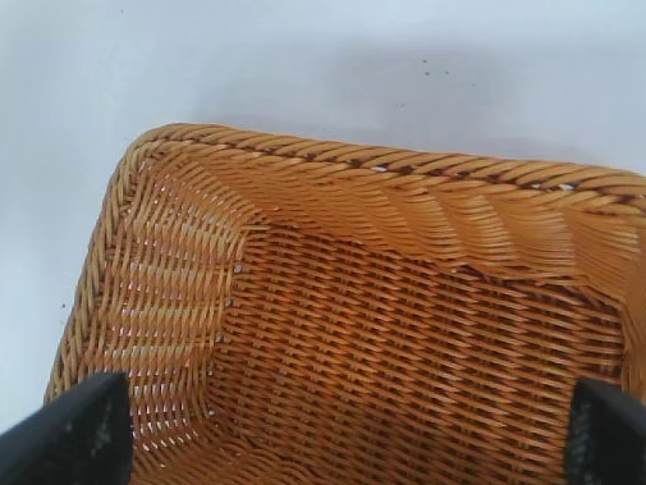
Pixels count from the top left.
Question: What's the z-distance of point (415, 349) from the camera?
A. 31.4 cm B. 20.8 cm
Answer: A.

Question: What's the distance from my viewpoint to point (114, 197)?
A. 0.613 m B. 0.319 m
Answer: B.

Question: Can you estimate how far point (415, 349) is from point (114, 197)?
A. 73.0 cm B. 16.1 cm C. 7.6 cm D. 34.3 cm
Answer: B.

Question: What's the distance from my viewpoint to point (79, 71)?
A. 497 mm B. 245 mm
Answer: A.

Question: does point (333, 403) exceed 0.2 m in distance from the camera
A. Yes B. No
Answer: A.

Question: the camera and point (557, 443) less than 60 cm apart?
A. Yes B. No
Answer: A.

